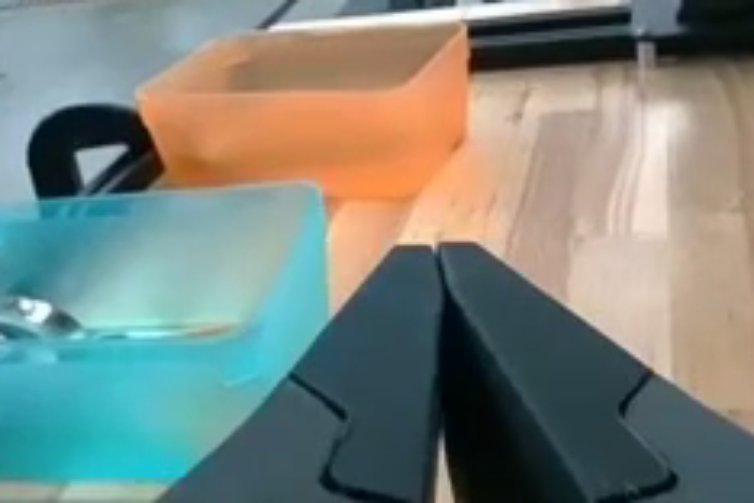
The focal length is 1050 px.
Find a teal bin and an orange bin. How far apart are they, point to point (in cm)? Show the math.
Teal bin: pixel (188, 269), depth ≈ 48.5 cm
Orange bin: pixel (330, 108), depth ≈ 57.8 cm
Difference in the image plane ≈ 9.9 cm
Depth difference = 57.8 - 48.5 = 9.3 cm
Straight-line distance = √(difference in the image plane² + depth difference²) = √(9.9² + 9.3²) = 13.6 cm
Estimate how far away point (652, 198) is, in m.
0.534
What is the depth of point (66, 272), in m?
0.507
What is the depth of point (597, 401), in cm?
7.0
